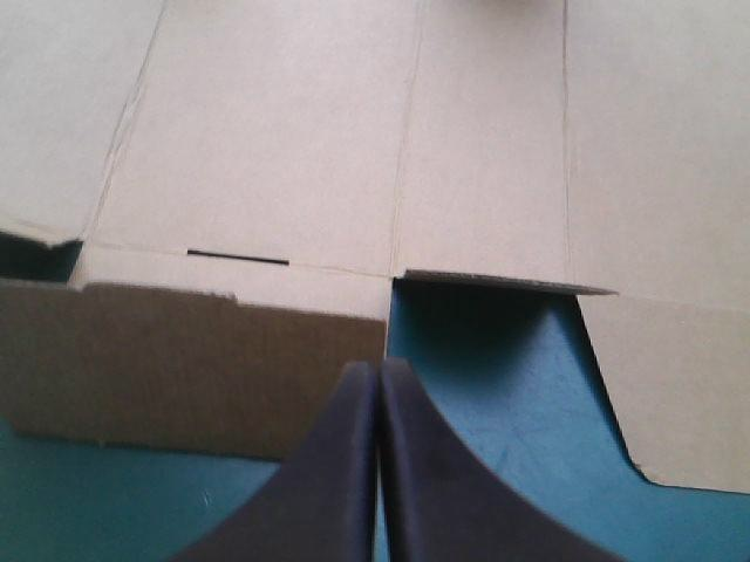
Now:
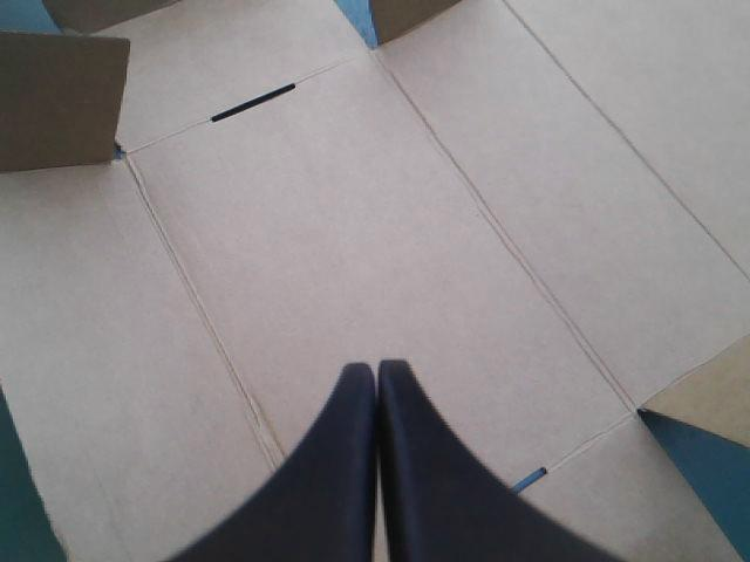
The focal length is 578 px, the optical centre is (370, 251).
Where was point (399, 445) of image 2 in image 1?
on the gripper
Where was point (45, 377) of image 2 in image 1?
out of view
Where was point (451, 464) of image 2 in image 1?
on the gripper
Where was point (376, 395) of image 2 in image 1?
on the gripper
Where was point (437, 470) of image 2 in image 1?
on the gripper
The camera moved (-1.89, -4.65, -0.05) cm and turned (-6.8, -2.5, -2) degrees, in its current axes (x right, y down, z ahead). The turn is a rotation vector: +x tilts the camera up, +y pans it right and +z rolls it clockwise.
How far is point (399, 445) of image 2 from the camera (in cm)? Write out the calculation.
In image 1: it moves with the camera, so can't triangulate
Depth ≈ 8.4 cm
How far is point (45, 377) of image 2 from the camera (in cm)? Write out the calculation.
In image 1: out of view, so can't triangulate
Depth ≈ 31.3 cm
